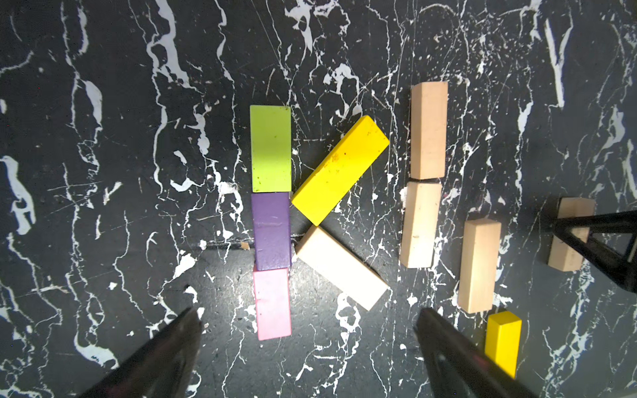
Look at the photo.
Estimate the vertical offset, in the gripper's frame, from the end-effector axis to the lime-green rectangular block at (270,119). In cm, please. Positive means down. -6
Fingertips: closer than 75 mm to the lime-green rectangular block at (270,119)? no
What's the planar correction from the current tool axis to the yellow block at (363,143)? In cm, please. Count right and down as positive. [4, -4]
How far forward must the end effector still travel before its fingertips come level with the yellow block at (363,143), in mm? 117
